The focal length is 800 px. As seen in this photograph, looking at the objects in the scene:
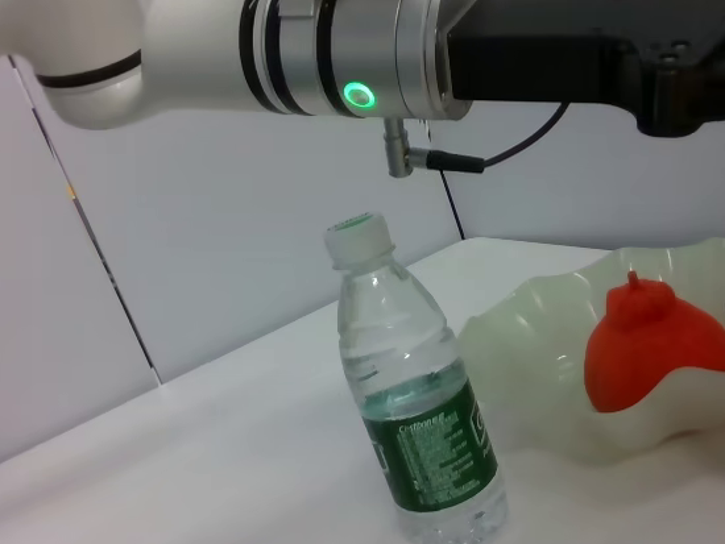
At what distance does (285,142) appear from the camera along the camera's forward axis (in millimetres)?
882

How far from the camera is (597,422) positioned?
40.5 cm

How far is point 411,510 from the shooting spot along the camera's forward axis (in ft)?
1.338

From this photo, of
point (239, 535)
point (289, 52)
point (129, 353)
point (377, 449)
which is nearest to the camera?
point (289, 52)

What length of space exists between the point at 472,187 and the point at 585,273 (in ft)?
1.237

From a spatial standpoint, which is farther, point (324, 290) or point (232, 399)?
point (324, 290)

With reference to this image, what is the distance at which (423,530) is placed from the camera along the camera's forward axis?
411 mm

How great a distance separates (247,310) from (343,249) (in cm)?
52.8

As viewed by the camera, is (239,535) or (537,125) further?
(537,125)

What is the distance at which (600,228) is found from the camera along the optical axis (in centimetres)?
78.3

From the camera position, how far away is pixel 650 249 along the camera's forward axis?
0.560 m

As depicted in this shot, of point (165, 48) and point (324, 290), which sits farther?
point (324, 290)

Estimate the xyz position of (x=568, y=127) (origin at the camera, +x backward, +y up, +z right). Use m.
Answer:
(-0.756, 0.139, 0.197)

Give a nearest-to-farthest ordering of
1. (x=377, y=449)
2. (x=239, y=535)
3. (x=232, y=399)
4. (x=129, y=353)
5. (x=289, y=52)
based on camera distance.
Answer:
1. (x=289, y=52)
2. (x=377, y=449)
3. (x=239, y=535)
4. (x=232, y=399)
5. (x=129, y=353)

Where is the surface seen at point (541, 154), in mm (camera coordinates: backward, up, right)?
(-807, 120, 182)

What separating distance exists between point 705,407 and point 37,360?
63.8 centimetres

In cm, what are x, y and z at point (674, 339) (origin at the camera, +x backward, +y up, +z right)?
(-43.0, -3.6, 16.9)

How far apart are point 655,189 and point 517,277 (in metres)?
0.156

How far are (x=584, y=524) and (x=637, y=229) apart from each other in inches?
16.13

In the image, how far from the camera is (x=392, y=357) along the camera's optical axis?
383mm

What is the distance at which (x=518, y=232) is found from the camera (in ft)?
2.946

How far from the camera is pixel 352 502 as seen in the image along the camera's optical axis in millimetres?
493

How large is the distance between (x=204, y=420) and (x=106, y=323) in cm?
19.0
